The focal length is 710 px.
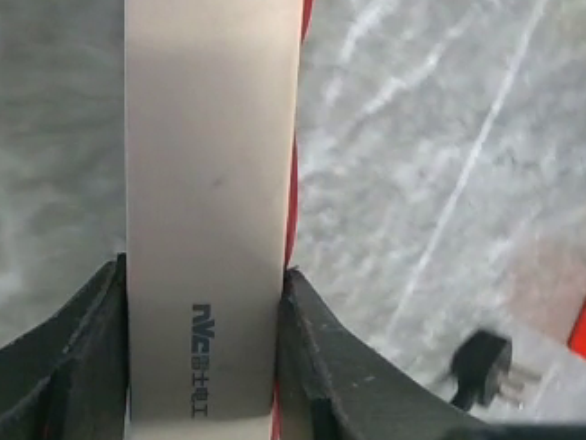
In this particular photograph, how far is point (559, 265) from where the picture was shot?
451 mm

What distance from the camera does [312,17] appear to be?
237 millimetres

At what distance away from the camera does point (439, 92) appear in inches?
11.76

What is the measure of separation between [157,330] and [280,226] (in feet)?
0.097

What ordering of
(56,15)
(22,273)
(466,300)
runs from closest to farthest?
(56,15) < (22,273) < (466,300)

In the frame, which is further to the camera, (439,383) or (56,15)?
(439,383)

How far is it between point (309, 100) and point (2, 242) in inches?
4.56

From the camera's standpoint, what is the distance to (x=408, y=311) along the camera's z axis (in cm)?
35.6

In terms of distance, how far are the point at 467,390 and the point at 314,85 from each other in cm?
23.5

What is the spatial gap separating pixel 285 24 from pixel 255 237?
37mm

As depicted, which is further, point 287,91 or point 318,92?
point 318,92

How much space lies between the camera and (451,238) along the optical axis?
1.161 feet

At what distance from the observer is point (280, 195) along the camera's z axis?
12.2cm

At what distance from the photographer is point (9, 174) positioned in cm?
19.0

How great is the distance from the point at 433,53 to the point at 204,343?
0.194 m

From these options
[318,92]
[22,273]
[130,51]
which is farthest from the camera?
[318,92]

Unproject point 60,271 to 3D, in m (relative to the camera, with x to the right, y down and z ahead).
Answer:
(-0.072, 0.016, 0.214)

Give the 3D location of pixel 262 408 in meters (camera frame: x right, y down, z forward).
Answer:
(-0.006, 0.037, 0.139)

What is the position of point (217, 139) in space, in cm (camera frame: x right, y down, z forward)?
(-1.3, -1.3, 11.5)

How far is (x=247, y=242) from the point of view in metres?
0.124

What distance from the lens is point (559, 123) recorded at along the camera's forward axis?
1.236ft

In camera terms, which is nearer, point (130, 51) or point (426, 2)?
point (130, 51)

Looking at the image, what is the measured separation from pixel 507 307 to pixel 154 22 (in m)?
0.362
